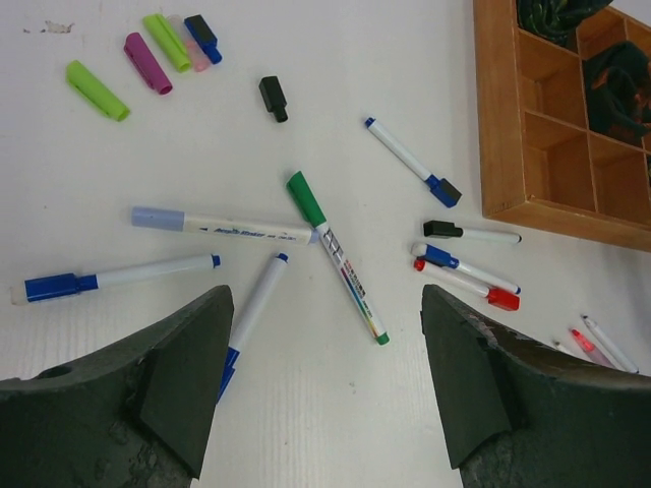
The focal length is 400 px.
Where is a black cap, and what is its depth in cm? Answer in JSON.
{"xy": [273, 99], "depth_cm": 29.2}
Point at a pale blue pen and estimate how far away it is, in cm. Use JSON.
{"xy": [219, 226], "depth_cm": 25.8}
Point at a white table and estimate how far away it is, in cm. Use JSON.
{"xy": [336, 427], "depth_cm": 26.9}
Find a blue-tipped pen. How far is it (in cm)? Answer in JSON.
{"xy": [254, 310], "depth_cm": 25.9}
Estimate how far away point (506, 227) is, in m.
0.370
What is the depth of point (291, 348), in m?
0.269
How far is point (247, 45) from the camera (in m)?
0.305
